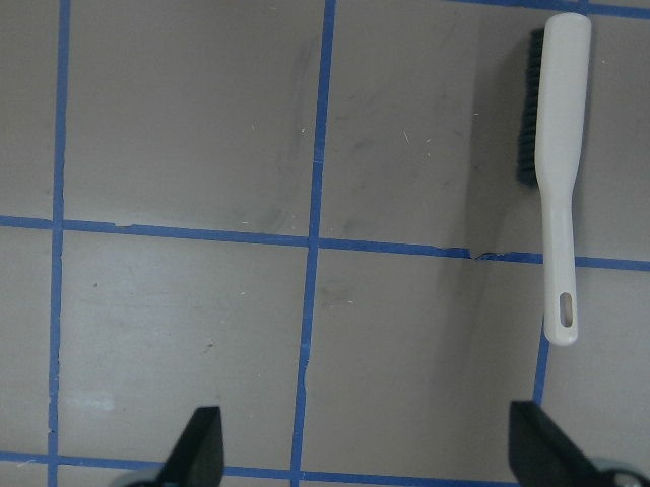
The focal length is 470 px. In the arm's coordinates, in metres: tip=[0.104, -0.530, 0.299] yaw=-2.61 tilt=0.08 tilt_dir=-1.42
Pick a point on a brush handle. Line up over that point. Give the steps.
Brush handle: at (567, 30)
Where the gripper would land: (333, 294)
Gap right in the picture ≈ 0.196 m
Gap up in the picture ≈ 0.223 m
Picture right, in the arm's axes = (cos(yaw), sin(yaw)) = (cos(-2.61), sin(-2.61)) = (-0.862, -0.507)
Picture up, in the arm's axes = (-sin(yaw), cos(yaw)) = (0.507, -0.862)
Move = gap right × picture right + gap up × picture up = 0.196 × (-0.862, -0.507) + 0.223 × (0.507, -0.862) = (-0.056, -0.292) m
Target = tip + move = (0.104, -0.530) + (-0.056, -0.292) = (0.048, -0.822) m
Length of the move = √((-0.056)² + (-0.292)²) = 0.297 m
Lined up before moving (within 0.02 m)? 0.297 ≥ 0.02, so no
